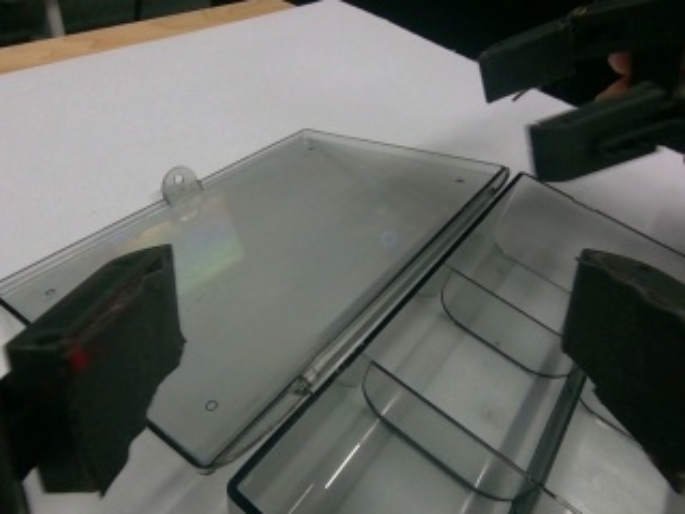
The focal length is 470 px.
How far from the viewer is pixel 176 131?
267 millimetres

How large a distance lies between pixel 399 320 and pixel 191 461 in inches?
3.82

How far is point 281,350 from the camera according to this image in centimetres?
17.8

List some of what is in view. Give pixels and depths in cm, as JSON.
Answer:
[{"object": "hinge", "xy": [390, 311], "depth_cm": 14.2}]

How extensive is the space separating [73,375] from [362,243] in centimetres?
17.4

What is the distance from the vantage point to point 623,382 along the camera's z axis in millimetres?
79

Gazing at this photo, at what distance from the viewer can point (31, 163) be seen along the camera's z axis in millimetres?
225

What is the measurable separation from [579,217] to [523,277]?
0.079 meters

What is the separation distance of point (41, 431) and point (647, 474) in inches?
7.61

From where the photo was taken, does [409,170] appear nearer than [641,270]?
No

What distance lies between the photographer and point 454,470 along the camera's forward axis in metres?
0.156

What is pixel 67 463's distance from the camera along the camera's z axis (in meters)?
0.062

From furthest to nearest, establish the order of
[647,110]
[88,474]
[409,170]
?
[409,170], [647,110], [88,474]

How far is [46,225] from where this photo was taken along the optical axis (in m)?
0.199

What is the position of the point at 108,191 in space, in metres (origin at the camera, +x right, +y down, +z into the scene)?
(-0.114, -0.032, 0.222)

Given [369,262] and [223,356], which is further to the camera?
[369,262]

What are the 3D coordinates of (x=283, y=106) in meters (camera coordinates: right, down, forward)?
(-0.040, -0.102, 0.312)

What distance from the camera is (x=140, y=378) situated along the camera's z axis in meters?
0.077
